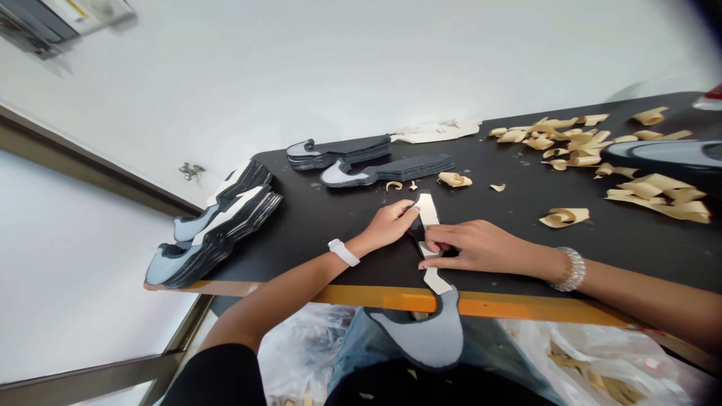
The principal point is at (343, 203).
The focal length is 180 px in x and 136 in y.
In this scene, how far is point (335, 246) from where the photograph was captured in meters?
0.25

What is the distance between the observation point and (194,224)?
373 millimetres

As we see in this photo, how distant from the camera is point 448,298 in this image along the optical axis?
227 millimetres

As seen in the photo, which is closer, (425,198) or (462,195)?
(425,198)

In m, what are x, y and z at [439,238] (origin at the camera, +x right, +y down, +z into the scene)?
(0.131, 0.063, 0.244)

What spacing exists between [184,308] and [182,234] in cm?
152.6

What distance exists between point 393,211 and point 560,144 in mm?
476

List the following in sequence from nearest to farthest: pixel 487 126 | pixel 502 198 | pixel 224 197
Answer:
1. pixel 502 198
2. pixel 224 197
3. pixel 487 126

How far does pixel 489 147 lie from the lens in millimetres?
444

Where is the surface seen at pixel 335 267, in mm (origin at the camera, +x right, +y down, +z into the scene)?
(-11, 120, 255)

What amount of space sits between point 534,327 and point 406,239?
2.488 feet

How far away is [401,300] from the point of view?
0.784ft

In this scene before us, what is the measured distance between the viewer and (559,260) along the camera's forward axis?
19.8 centimetres

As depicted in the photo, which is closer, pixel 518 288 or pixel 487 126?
pixel 518 288

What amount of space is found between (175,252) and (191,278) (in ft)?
0.29

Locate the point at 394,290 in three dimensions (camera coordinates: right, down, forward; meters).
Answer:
(0.070, 0.160, 0.249)

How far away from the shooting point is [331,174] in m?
0.43

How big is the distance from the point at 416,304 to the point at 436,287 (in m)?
0.04

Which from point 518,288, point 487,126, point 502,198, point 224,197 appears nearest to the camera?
point 518,288

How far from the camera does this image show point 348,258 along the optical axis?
25.2 cm

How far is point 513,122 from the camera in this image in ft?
1.61

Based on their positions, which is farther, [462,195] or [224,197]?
[224,197]

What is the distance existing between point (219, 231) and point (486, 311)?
44.9 centimetres
